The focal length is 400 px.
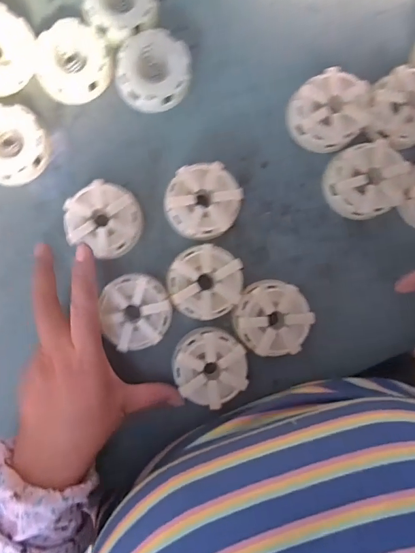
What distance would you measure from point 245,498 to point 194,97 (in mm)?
338

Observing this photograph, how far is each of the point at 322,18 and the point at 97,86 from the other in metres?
0.223

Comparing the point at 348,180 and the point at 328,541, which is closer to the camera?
the point at 328,541

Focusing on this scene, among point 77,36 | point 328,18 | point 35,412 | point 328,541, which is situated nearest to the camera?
point 328,541

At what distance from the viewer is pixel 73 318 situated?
0.989 ft

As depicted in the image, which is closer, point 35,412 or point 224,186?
point 35,412

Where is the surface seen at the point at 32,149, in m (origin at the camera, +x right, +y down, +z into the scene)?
(-0.156, -0.114, 0.340)

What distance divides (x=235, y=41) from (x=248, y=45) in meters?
0.013

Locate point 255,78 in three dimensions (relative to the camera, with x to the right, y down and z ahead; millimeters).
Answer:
(44, -188, 373)

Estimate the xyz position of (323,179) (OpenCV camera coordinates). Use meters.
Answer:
(0.107, -0.092, 0.376)

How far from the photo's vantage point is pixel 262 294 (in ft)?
1.144

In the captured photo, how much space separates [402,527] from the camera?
239mm

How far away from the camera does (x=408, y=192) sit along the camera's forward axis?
1.202ft

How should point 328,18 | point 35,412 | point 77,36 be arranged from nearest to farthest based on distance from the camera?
point 35,412
point 77,36
point 328,18

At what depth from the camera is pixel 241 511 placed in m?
0.274

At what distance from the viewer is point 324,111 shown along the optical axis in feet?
1.150

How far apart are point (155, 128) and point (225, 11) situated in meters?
0.129

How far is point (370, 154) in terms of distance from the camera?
1.160 ft

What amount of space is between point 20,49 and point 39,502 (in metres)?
0.363

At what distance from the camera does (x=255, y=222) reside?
1.243ft

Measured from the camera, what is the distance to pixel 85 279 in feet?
0.975

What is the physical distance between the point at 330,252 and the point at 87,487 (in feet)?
0.944

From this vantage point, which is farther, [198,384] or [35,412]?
[198,384]
